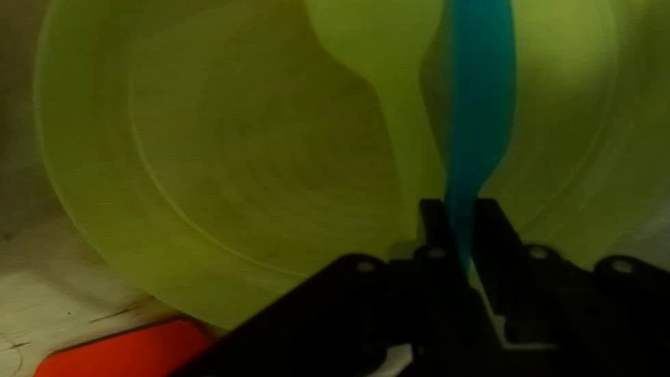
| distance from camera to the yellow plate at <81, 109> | 0.14 metres |
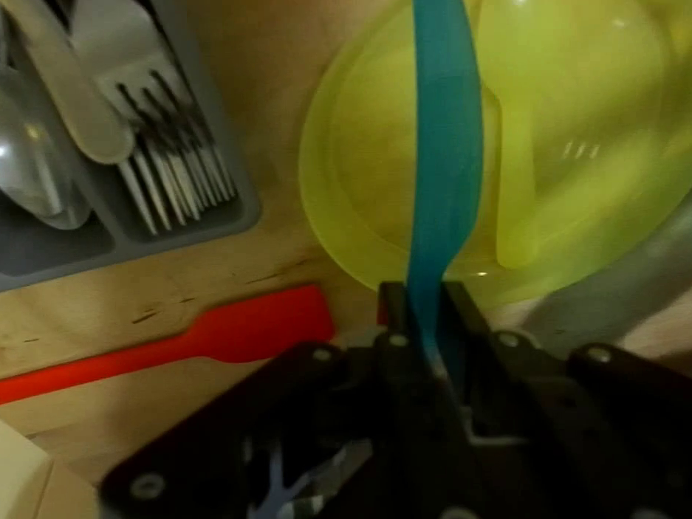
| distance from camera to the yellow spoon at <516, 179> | 0.26 metres |
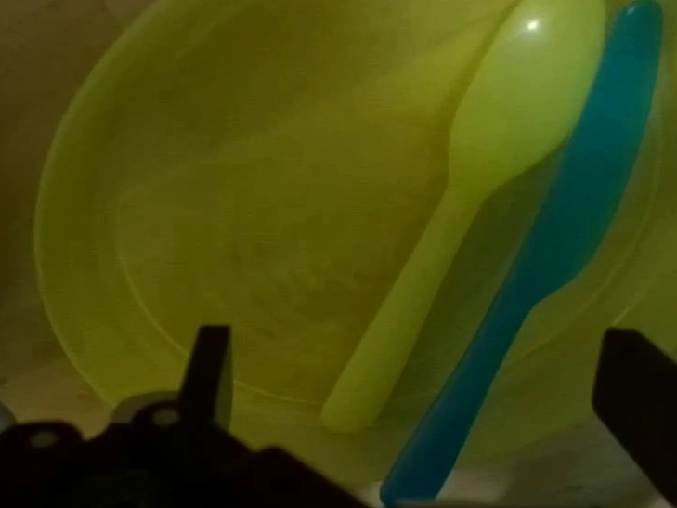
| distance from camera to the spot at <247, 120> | 0.17 metres |
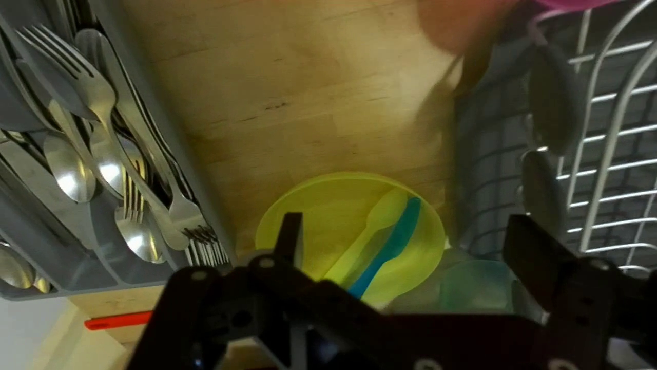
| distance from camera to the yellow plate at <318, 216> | 0.37 metres |
